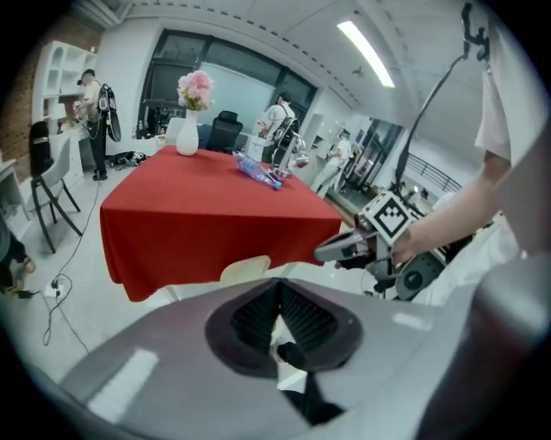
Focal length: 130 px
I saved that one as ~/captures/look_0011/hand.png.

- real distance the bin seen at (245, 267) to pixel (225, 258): 0.093 m
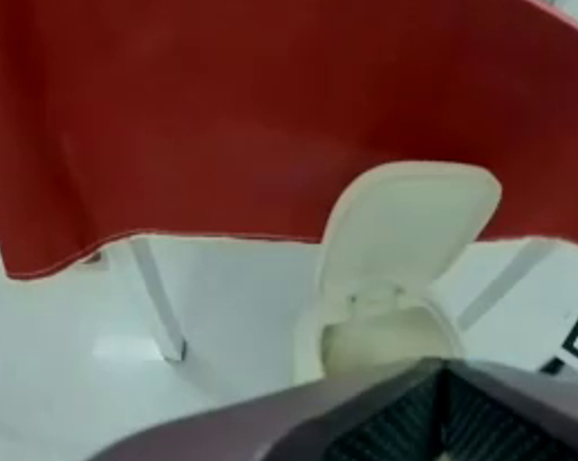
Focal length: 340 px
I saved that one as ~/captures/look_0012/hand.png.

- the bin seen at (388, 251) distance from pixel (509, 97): 0.219 m
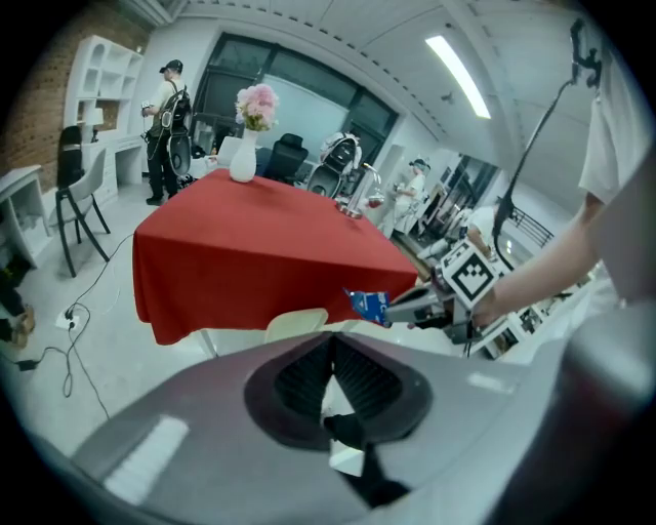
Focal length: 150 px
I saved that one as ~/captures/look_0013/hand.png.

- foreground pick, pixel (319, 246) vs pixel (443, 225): pixel (319, 246)
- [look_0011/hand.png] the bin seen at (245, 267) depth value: 0.423 m
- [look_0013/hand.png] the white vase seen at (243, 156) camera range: 0.481 m
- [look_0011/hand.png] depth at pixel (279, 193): 0.502 m
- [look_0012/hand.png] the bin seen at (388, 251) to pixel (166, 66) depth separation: 0.150 m
